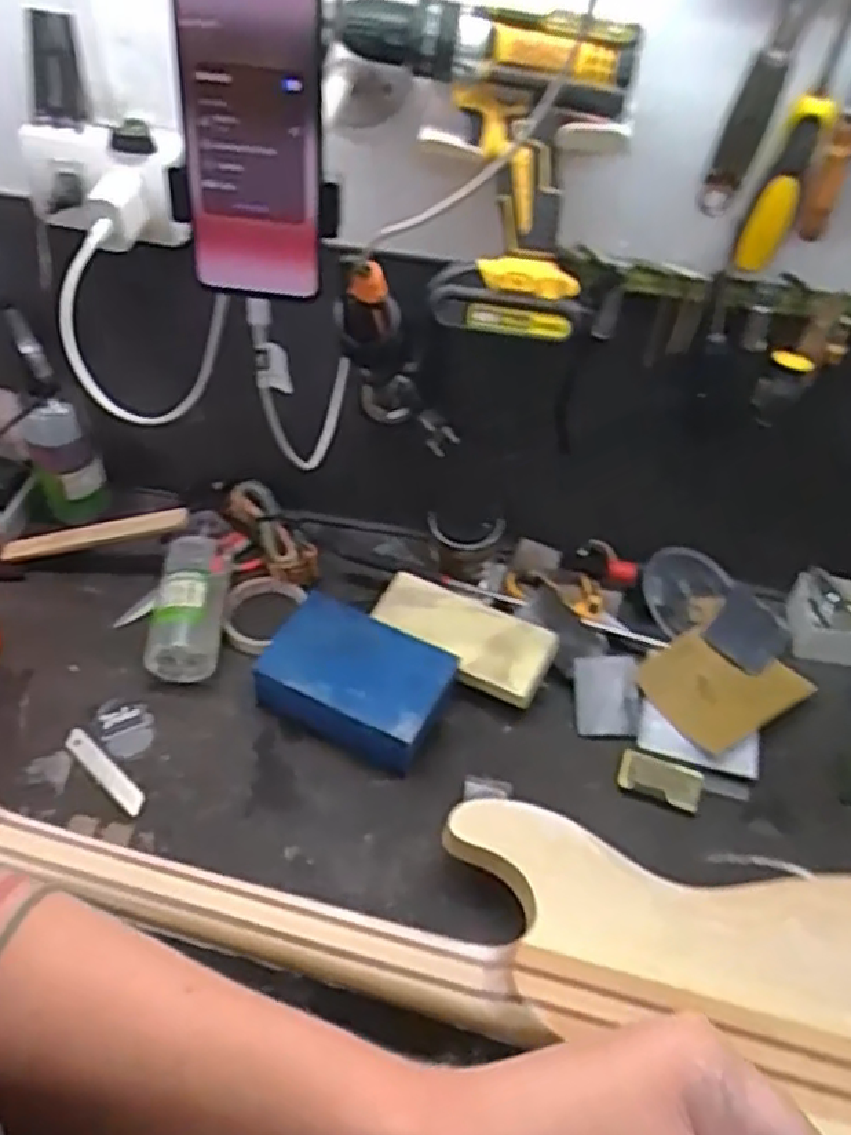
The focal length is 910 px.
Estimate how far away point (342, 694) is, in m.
0.804
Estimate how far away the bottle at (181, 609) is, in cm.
88.2
